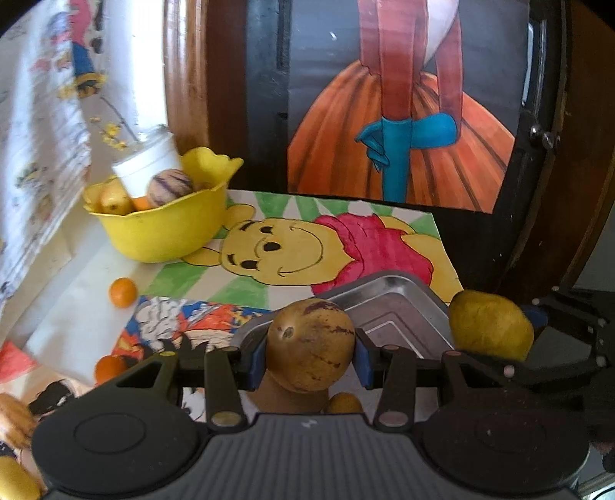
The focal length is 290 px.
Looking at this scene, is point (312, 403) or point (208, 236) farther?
point (208, 236)

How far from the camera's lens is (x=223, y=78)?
0.418 metres

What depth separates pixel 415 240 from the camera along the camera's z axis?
0.396 meters

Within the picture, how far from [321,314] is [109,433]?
0.330 feet

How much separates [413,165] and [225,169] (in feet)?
1.576

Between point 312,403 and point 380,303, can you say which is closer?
point 312,403

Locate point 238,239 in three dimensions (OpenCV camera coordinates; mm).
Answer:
(-99, -38, 386)

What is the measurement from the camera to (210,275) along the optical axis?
12.63 inches

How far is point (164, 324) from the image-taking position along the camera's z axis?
0.847 ft

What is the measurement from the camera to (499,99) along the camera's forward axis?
0.501 meters

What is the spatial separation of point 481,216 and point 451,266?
0.498 m

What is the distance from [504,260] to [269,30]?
952mm

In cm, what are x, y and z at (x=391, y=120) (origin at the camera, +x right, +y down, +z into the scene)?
(18.8, -33.7, 57.4)

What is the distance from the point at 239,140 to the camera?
0.569 m

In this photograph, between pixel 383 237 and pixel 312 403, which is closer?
pixel 312 403

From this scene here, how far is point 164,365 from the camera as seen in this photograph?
8.2cm

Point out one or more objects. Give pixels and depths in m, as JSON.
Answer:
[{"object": "white cup", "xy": [147, 162], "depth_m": 0.258}, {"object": "metal tray", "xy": [399, 304], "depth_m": 0.277}, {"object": "yellow bowl", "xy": [165, 226], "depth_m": 0.275}, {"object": "brown mottled round fruit", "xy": [309, 342], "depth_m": 0.122}]

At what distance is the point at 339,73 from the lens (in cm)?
51.4
